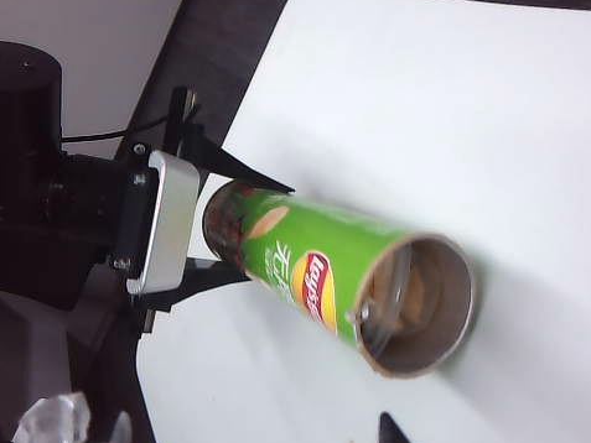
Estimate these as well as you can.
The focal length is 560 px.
estimated depth of the chips near (414, 300) (m) = 0.28
point (17, 265) camera range (m) = 0.38
extra depth of point (65, 339) over point (503, 365) (m) = 2.72
sensor-to-point (174, 354) distance (m) = 0.56
closer one (point (343, 333), point (88, 339)) = point (343, 333)
point (102, 94) depth estimate (m) = 3.39
true distance point (174, 354) to the chips near (414, 300) (m) = 0.34
